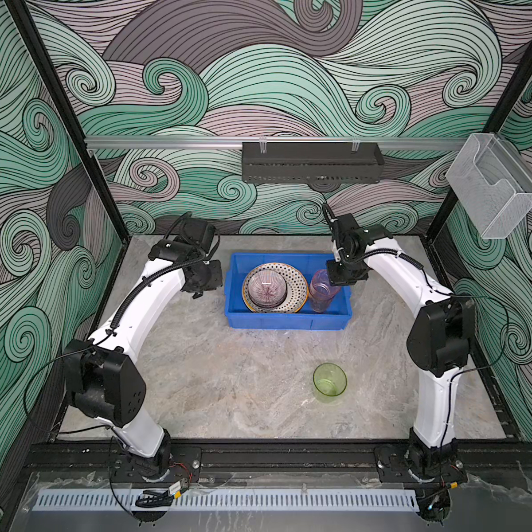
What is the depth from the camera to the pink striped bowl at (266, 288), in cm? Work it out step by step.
Edges: (253, 301), (280, 274)
Actual size ~ 11.3 cm
Size in pixels = sqrt((280 - 253)**2 + (301 - 274)**2) = 38 px
Focal length ~ 320 px
Depth = focal length * actual size / size in pixels = 320 * 11.3 / 38 = 95.2 cm
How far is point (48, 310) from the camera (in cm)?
85.3
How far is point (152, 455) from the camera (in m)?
0.630
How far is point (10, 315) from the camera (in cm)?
72.3
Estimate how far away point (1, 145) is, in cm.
69.0
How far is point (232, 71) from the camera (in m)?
0.838
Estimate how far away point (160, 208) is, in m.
1.179
